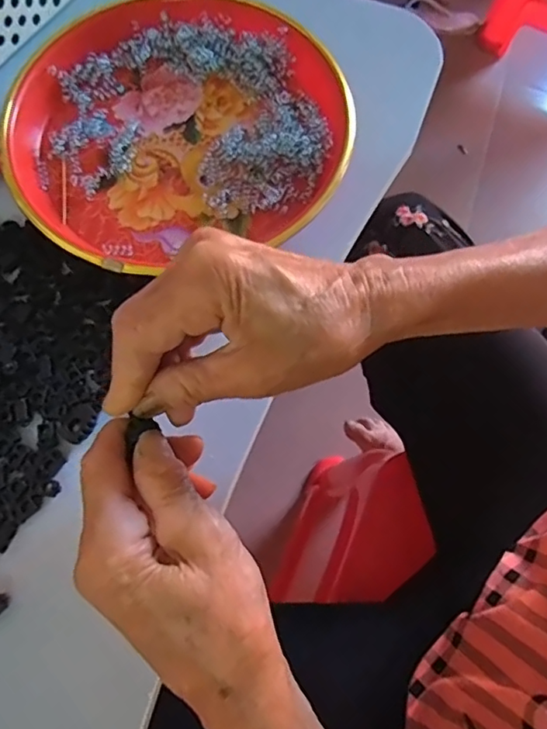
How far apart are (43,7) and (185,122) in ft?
0.458

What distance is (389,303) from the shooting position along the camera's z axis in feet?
0.753

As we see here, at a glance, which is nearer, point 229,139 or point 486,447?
point 229,139

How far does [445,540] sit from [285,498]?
58.8 centimetres

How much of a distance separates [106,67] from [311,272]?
272mm

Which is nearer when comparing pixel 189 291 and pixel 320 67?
pixel 189 291

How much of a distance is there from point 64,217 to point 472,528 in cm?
38.6

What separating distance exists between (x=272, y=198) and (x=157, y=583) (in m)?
0.238

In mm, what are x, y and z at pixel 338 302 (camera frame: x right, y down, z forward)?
(26, -25, 224)

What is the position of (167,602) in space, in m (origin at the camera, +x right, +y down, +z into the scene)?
(-0.039, 0.087, 0.206)

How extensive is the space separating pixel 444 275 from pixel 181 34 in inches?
11.34

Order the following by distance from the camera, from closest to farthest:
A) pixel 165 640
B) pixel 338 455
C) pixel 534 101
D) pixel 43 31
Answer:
pixel 165 640 < pixel 43 31 < pixel 338 455 < pixel 534 101

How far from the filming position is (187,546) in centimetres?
21.5

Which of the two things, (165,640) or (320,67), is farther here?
(320,67)

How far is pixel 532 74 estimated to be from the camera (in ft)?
4.431

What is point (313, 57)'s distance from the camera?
376 millimetres

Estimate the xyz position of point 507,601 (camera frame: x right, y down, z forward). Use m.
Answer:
(0.137, 0.139, 0.330)

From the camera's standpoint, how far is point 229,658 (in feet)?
0.673

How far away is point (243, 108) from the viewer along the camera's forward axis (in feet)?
1.264

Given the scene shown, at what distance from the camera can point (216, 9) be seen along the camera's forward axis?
387 millimetres

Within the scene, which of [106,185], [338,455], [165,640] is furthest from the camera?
[338,455]

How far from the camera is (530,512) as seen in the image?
0.432m

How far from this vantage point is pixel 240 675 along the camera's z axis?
206mm
